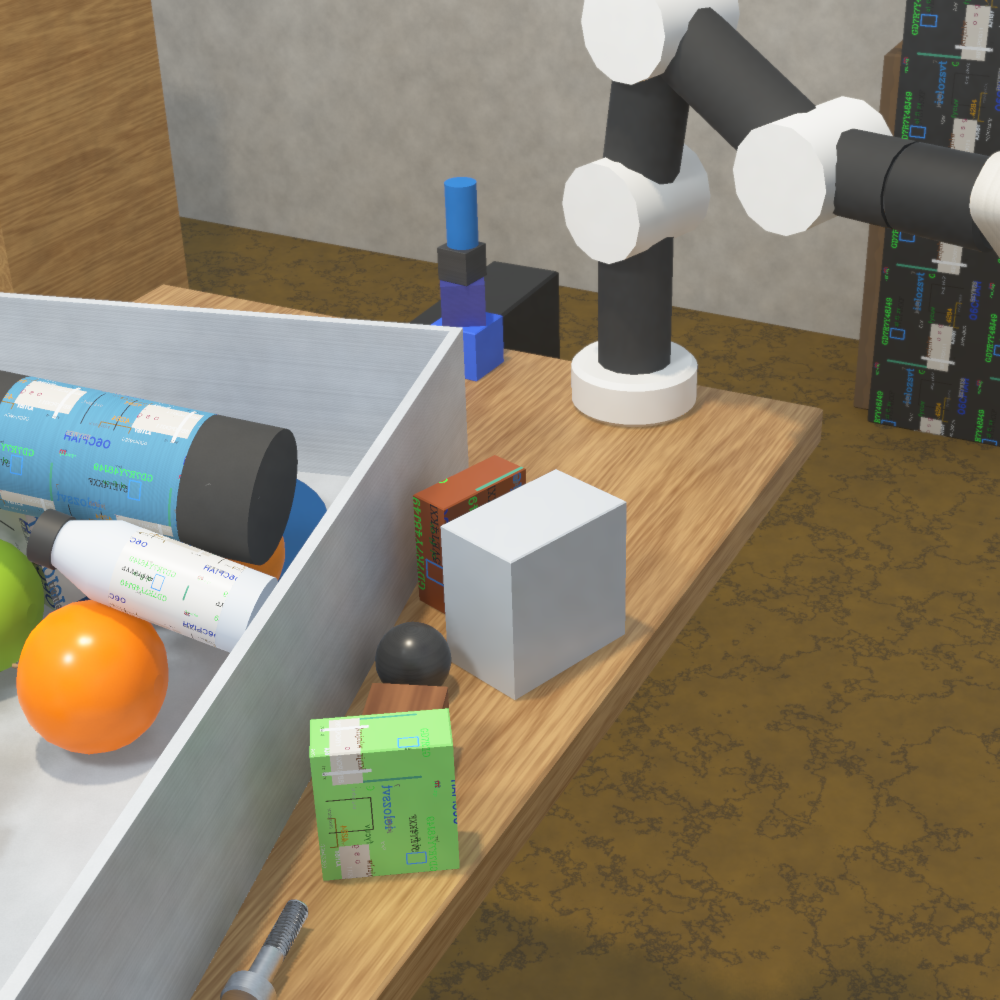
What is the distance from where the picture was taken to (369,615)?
93.3 centimetres

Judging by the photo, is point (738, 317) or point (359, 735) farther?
point (738, 317)

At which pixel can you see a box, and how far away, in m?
(534,581), 0.888 m

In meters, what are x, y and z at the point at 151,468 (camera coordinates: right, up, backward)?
(-0.183, 0.017, -0.858)

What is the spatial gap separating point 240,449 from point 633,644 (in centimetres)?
26.3

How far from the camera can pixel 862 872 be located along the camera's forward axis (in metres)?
2.07

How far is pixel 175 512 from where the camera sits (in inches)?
33.83

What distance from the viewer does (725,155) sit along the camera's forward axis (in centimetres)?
344.2

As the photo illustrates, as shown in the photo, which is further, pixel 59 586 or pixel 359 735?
pixel 59 586

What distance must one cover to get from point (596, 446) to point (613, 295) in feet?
0.36

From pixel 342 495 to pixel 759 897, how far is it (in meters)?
1.32

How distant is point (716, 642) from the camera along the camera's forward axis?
8.260 feet

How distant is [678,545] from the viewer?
1054mm

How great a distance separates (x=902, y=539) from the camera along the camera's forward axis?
9.077 ft

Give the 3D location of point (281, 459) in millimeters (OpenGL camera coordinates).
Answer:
(-119, 22, -886)

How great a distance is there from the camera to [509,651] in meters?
0.90

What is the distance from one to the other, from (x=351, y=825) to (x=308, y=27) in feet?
10.87

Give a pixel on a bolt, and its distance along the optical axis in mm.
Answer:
(268,957), 726 mm

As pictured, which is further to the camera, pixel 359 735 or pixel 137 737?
pixel 137 737
